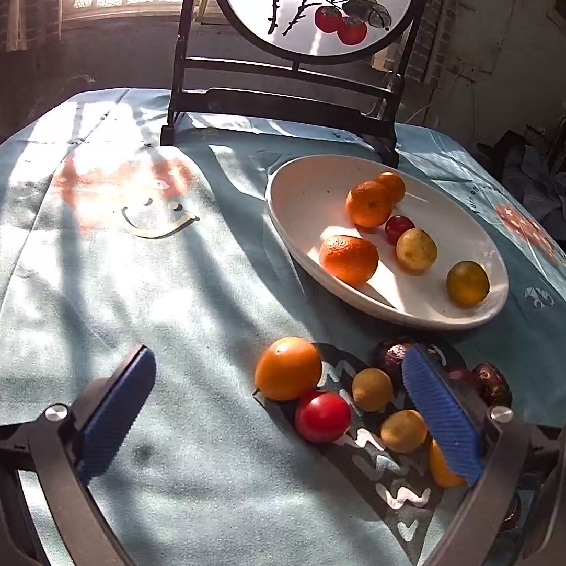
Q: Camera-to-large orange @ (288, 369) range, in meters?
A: That's 0.166 metres.
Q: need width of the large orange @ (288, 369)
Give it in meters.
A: 0.037 metres or so.
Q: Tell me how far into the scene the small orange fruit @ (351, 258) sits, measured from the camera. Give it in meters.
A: Looks like 0.224 metres.
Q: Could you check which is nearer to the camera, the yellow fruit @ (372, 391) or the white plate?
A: The yellow fruit is in front.
